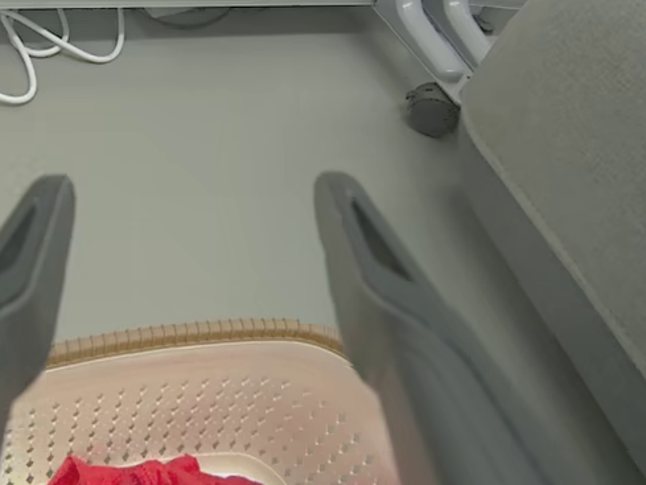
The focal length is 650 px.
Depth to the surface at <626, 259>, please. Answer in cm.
The camera is 49.6 centimeters from the surface at <626, 259>.
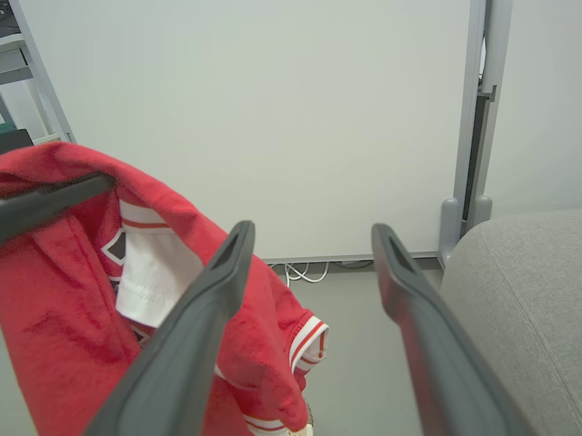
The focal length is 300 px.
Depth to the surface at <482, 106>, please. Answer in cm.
The camera is 60.5 centimeters from the surface at <482, 106>.
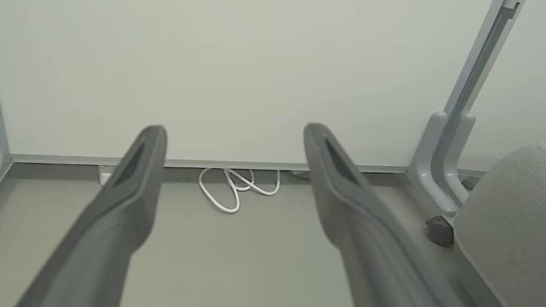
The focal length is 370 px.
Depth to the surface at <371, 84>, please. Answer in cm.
The camera is 79.5 centimeters from the surface at <371, 84>.
